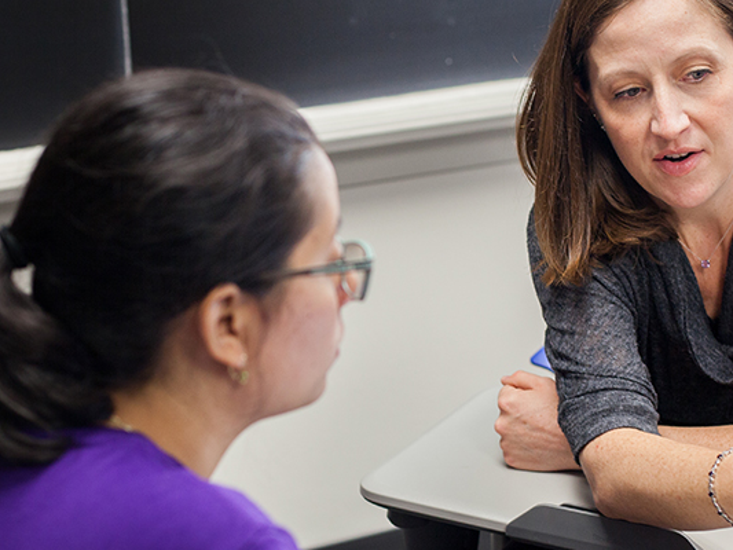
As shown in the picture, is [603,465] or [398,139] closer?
[603,465]

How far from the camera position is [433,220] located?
2.20 metres

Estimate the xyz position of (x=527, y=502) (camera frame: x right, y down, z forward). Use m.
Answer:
(0.19, 0.27, 1.24)

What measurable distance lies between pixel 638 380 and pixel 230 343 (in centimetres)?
67

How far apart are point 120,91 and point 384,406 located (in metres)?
1.64

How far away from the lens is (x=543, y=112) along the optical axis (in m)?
1.40

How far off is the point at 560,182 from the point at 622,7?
9.5 inches

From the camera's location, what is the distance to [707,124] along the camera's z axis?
1319 mm

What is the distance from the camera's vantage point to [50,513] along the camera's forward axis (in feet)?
2.31

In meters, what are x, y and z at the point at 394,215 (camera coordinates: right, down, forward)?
(0.06, -0.12, 2.15)

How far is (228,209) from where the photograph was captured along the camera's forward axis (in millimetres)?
721

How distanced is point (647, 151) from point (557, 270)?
190 millimetres

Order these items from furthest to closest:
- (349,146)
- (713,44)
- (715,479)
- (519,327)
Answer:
(519,327) > (349,146) > (713,44) > (715,479)

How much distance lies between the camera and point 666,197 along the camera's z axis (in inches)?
53.9

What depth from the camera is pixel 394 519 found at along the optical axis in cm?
131

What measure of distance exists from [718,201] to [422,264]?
2.94 feet

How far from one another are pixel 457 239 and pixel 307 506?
0.68 metres

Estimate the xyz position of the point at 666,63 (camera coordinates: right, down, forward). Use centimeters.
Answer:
(37, -26, 130)

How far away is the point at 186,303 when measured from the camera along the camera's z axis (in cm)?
75

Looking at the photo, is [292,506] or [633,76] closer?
[633,76]

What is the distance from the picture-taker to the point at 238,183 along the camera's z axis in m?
0.72

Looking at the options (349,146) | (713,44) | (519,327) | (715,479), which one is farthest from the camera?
(519,327)

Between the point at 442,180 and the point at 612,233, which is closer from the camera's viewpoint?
the point at 612,233
